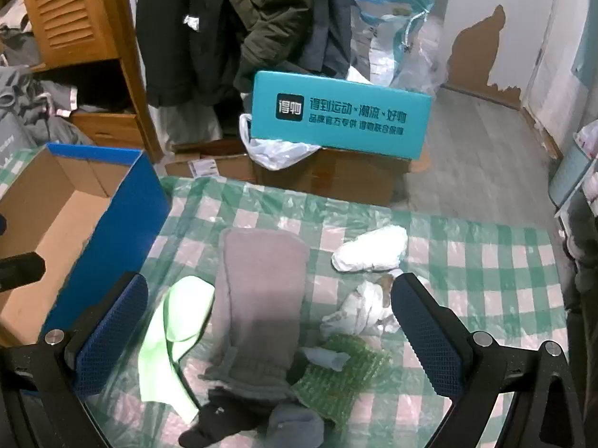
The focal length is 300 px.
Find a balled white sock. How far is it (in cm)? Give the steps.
Pixel: (373, 252)
Edge pixels: (366, 232), (374, 272)
Apparent size = √((374 - 366)² + (272 - 232)²) = 41 px
True size ≈ 4.8 cm
Distance from the camera = focal length × true size / apparent size = 300 × 4.8 / 41 = 35.1 cm
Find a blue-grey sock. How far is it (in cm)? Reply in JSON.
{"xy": [296, 433], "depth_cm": 19.3}
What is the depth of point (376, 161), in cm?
58.7
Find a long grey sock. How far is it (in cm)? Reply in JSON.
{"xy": [258, 300], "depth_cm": 29.0}
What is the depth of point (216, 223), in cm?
38.1
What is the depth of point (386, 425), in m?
0.218
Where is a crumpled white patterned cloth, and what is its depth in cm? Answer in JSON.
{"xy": [366, 307], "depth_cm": 27.8}
